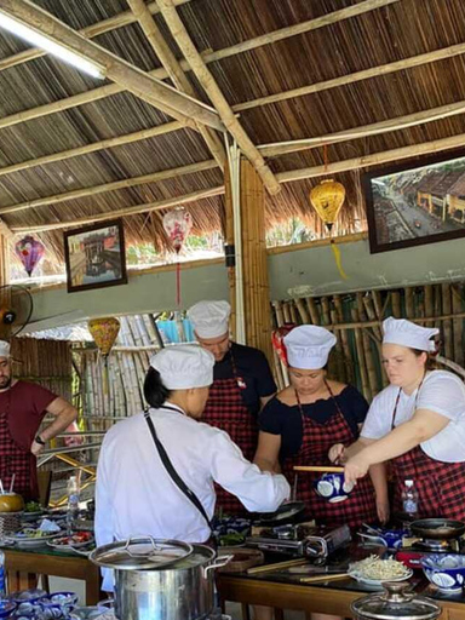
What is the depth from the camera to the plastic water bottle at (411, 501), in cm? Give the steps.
Edge pixels: (407, 479), (412, 519)
Actual span parallel to the image plane ~ 16.2 cm
Span in pixels = sqrt((412 - 407)**2 + (519 - 479)**2) = 40 px
Focal length ~ 720 px
Depth = focal length * actual span / span in pixels = 720 * 16.2 / 40 = 291.6 cm
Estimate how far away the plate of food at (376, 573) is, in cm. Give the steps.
Edge pixels: (347, 569), (412, 573)
Actual span parallel to the image plane ~ 20.4 cm
Span in pixels = sqrt((412 - 347)**2 + (573 - 569)**2) = 65 px
Depth = focal length * actual span / span in pixels = 720 * 20.4 / 65 = 226.0 cm
